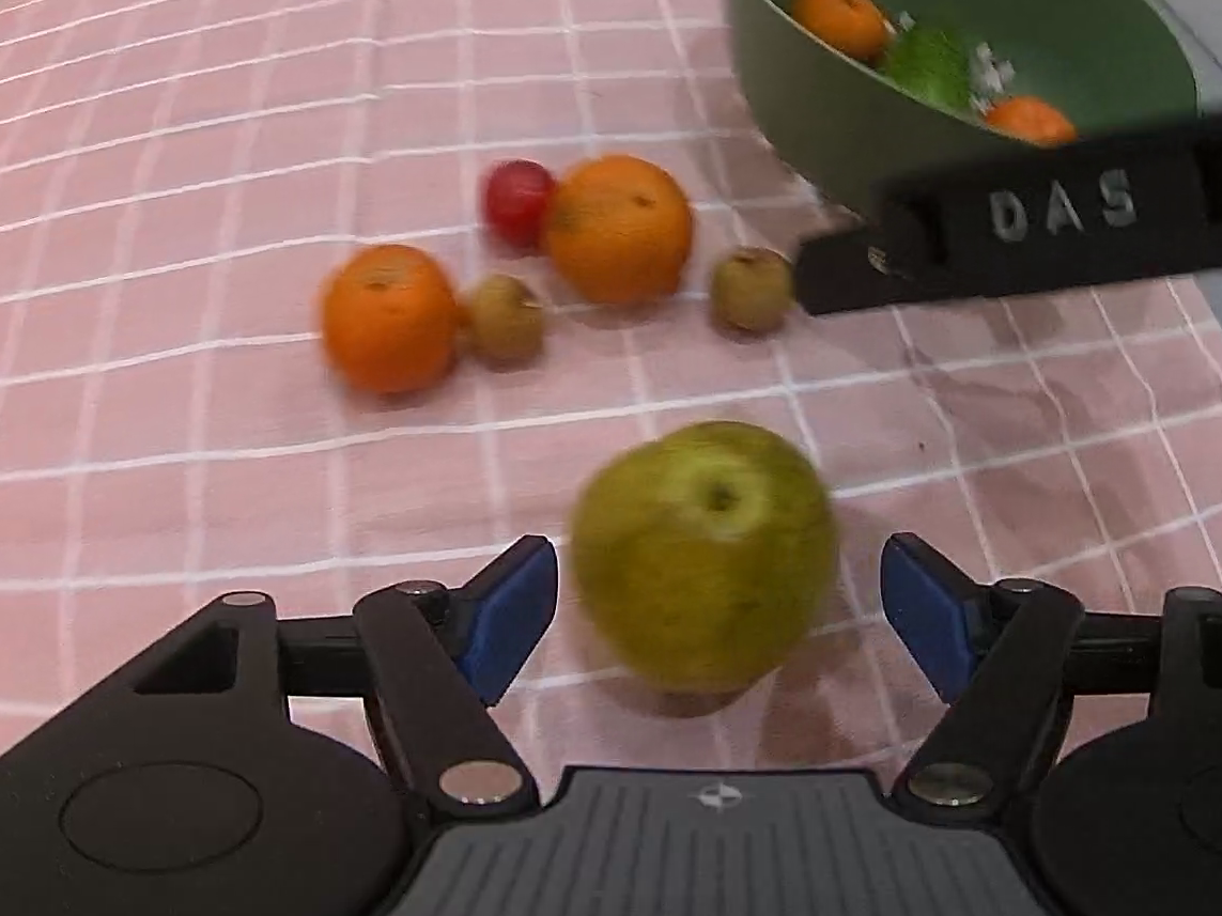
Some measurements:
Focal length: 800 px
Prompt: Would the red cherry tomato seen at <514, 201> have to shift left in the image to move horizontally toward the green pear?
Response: No

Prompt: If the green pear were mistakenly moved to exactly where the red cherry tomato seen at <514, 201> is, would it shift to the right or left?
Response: Left

